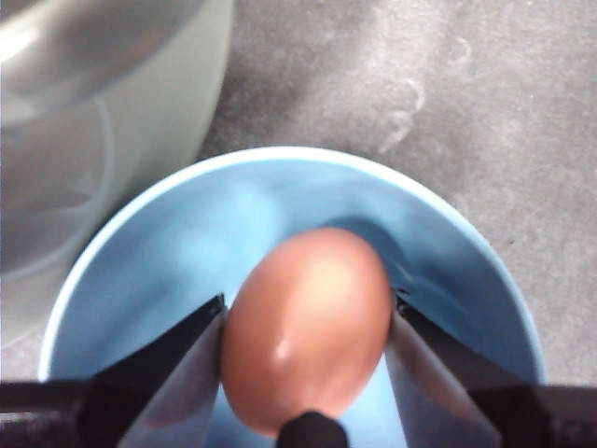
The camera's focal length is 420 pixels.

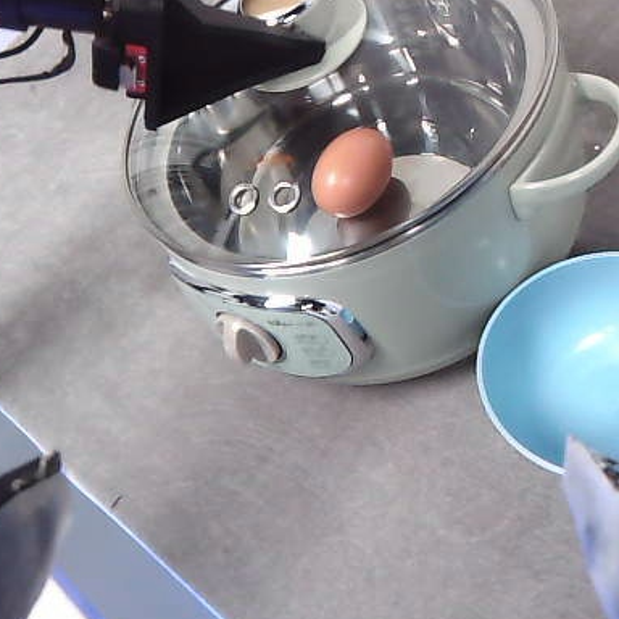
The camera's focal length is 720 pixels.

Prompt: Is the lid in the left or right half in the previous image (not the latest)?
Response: Left

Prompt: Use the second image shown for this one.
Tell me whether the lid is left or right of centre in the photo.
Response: Right

